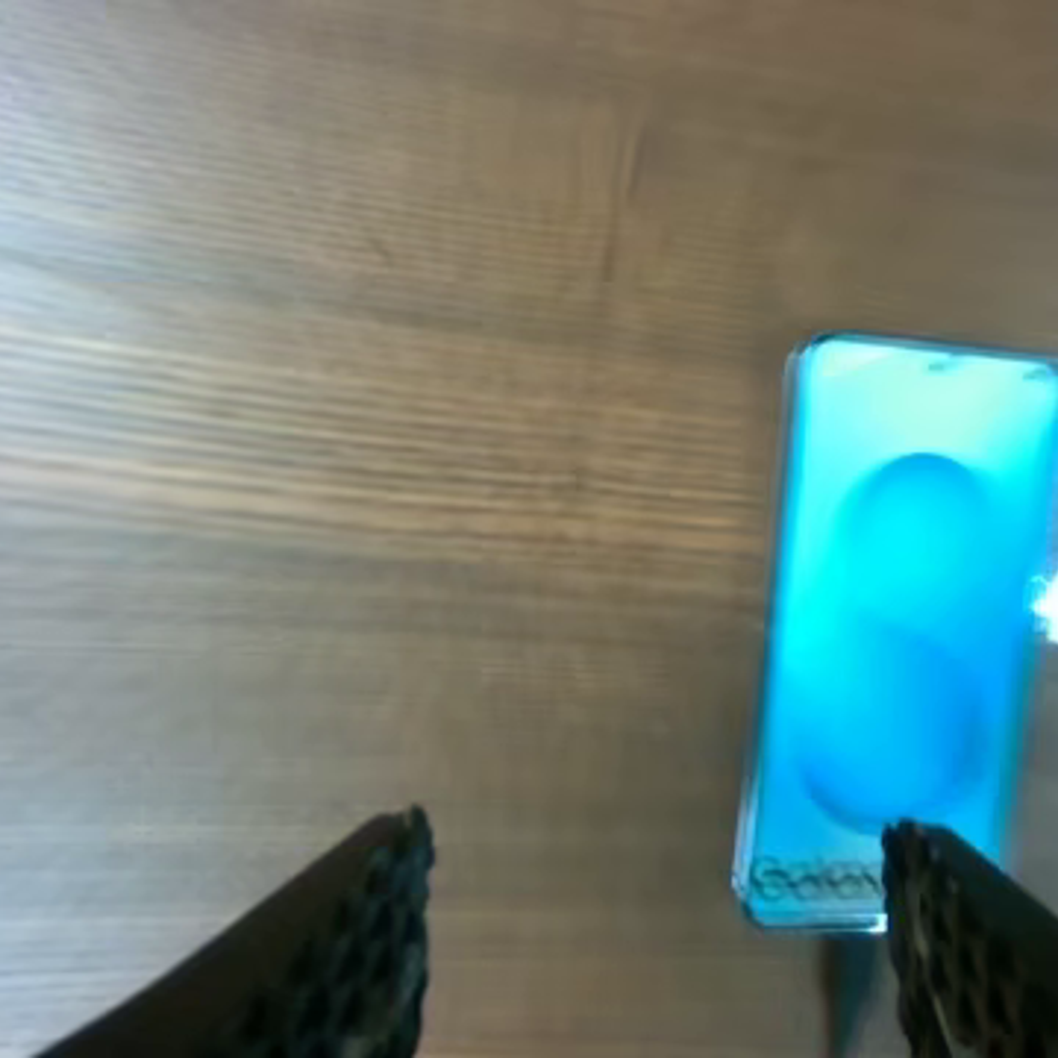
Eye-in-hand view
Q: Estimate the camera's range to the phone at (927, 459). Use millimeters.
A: I'd estimate 225 millimeters.
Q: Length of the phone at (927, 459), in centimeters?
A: close to 14.7 centimeters
